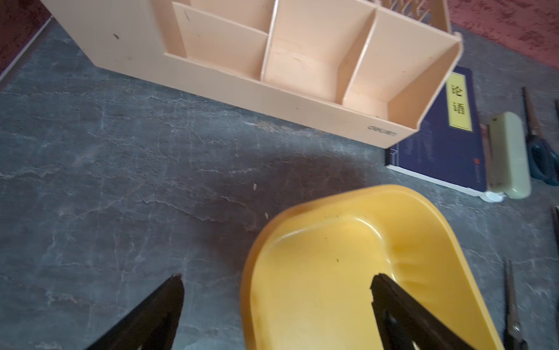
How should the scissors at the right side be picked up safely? By the handles, with the blades closed
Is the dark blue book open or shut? Shut
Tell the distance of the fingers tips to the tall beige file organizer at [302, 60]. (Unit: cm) ~20.2 cm
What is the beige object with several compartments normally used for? Storing and sorting desk items
